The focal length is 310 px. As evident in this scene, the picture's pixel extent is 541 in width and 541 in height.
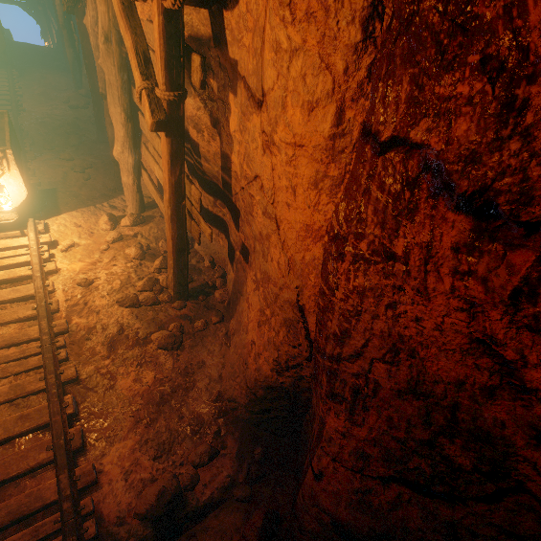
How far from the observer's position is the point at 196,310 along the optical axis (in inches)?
191

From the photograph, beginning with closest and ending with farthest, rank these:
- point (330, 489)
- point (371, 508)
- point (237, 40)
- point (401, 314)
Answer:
point (401, 314), point (371, 508), point (330, 489), point (237, 40)

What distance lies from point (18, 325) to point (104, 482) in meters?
2.45

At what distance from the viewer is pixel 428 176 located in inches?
53.0

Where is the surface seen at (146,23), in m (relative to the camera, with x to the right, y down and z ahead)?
(-1.45, -2.87, 3.69)

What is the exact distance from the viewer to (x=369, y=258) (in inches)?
70.2

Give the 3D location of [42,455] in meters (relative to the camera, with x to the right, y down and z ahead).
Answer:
(-2.29, 1.87, 3.05)

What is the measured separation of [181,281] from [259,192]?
213 cm

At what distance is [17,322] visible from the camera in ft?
13.6

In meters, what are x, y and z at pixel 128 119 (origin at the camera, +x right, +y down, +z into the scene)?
(-2.34, -2.49, 5.18)

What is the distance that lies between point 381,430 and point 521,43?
209 centimetres

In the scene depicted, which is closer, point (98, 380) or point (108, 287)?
point (98, 380)

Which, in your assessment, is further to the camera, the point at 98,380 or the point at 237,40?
the point at 98,380

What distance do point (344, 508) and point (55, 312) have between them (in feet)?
14.2

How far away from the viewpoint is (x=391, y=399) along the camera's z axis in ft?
6.26

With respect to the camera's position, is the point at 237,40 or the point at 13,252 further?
the point at 13,252

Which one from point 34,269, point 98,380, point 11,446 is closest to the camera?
point 11,446

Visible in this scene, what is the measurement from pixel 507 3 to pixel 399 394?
1.80m

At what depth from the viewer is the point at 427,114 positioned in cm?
130

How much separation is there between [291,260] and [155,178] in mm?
5233

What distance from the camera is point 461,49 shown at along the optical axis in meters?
1.12

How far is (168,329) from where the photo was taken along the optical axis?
4467 millimetres

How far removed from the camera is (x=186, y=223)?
3987 mm
